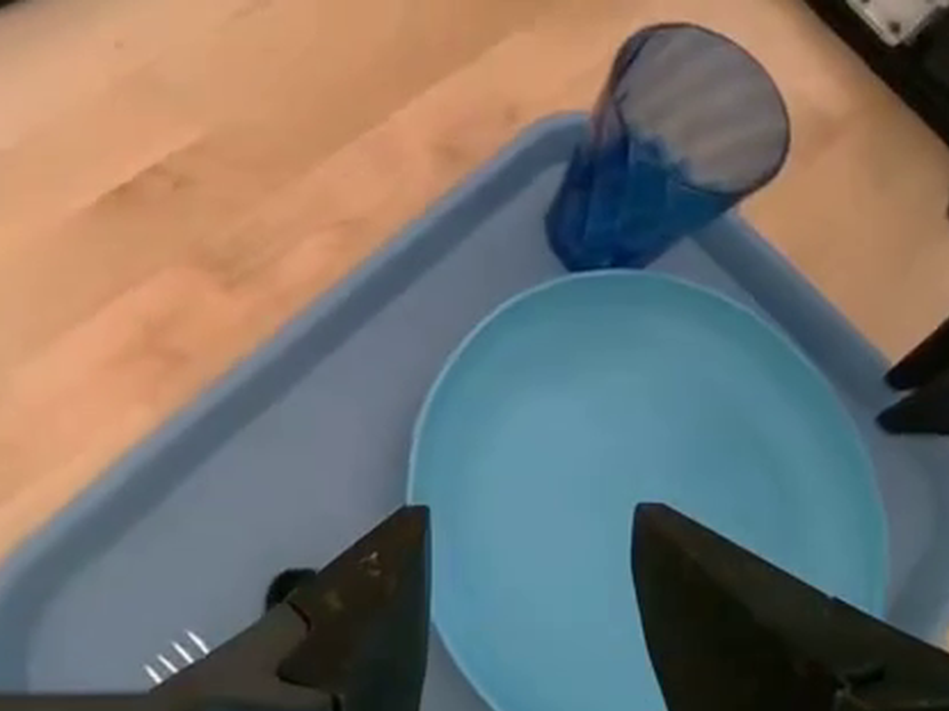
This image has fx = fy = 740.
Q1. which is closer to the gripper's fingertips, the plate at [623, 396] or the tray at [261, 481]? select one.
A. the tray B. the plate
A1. A. the tray

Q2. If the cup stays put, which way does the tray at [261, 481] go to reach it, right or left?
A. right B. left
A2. A. right

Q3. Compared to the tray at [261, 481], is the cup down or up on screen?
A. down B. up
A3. B. up

